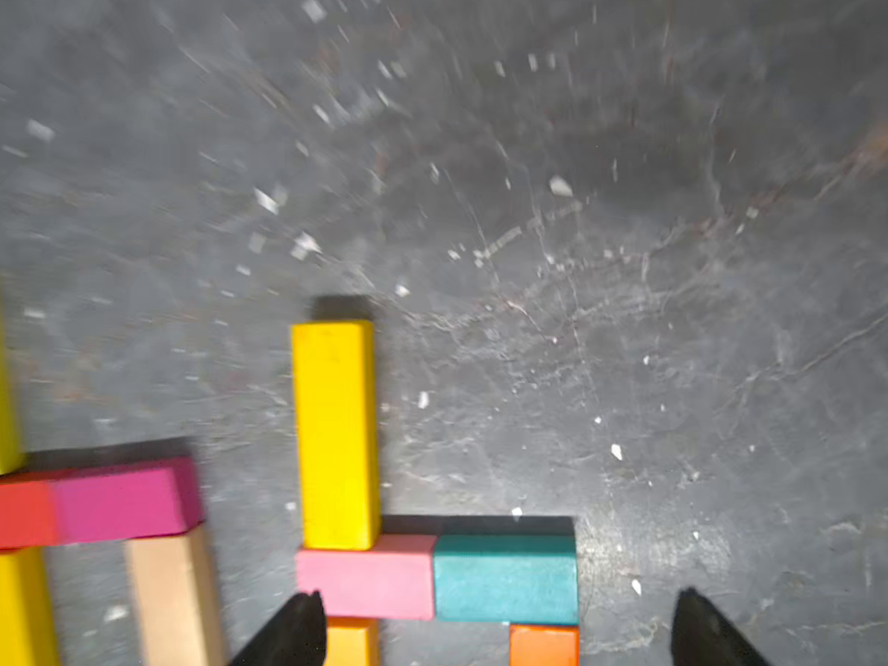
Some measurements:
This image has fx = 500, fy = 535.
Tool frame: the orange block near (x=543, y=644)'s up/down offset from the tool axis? Looks like 111 millimeters down.
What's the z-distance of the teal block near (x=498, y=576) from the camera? The depth is 201 millimeters.
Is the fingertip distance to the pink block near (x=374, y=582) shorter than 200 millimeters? yes
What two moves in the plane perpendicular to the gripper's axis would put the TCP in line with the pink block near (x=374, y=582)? It's 56 millimeters to the left and 90 millimeters down.
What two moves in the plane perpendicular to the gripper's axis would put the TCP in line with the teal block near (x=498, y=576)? The sideways and vertical offset from the gripper's axis to the teal block near (x=498, y=576) is 5 millimeters to the left and 84 millimeters down.
